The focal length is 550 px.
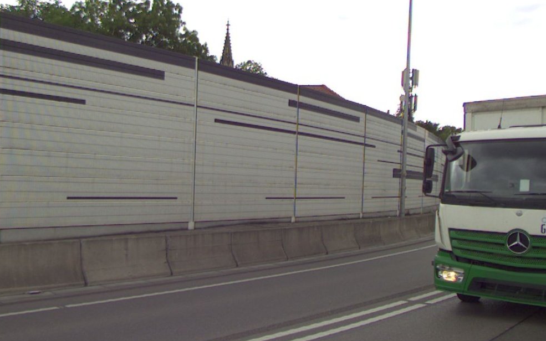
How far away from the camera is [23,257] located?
901 centimetres

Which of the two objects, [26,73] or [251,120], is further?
[251,120]

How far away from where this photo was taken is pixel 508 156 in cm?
890

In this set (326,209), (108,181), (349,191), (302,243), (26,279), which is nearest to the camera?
(26,279)

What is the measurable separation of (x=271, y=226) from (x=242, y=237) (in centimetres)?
160

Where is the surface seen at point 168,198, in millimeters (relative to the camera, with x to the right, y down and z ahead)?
(-2544, 646, 13119)

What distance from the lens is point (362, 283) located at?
10.4 m

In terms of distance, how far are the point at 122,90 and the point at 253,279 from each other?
5.01m

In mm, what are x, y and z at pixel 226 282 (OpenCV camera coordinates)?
(-884, 2049, 10295)

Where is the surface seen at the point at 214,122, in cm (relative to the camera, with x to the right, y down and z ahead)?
(-154, -121, 1434)

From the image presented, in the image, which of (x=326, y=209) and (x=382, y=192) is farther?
(x=382, y=192)

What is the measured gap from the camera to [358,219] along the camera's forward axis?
18076 millimetres

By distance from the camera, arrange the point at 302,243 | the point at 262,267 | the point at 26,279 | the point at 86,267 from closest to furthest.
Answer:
the point at 26,279 → the point at 86,267 → the point at 262,267 → the point at 302,243

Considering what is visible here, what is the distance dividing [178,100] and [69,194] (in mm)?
3630

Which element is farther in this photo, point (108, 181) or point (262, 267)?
point (262, 267)

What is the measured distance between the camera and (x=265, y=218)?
16168 millimetres

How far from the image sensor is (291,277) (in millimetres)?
11055

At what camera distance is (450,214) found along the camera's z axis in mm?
7974

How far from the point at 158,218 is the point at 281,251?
3376 millimetres

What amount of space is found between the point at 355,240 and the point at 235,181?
4.77m

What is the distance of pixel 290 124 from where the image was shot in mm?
17112

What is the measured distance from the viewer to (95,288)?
374 inches

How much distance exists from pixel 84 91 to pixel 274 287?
563cm
